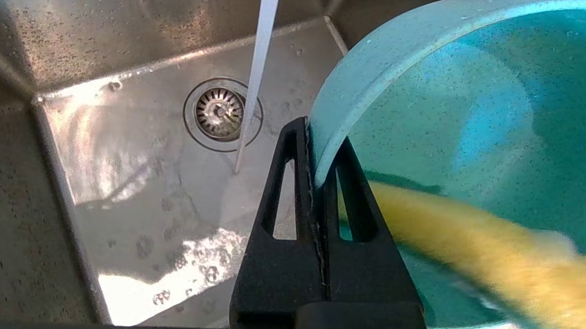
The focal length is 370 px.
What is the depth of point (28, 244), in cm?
32.5
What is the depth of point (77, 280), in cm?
39.8
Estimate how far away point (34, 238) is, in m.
0.339
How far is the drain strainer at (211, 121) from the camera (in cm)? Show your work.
True size ≈ 10.6 cm
Edge pixels: (208, 148), (218, 78)
Apparent size = sqrt((218 - 208)^2 + (148 - 78)^2) = 71 px
Distance = focal length * true size / apparent size = 370 * 10.6 / 71 = 55.2 cm
